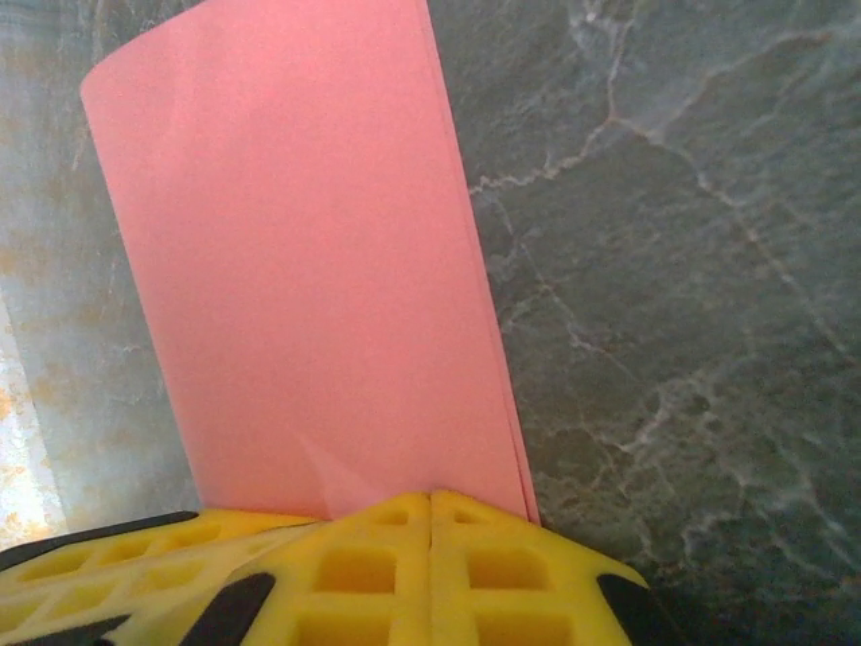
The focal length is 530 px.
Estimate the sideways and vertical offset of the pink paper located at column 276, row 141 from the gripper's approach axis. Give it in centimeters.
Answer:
3.2cm to the left, 5.9cm up
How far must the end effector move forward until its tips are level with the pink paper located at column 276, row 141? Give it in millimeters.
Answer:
38mm
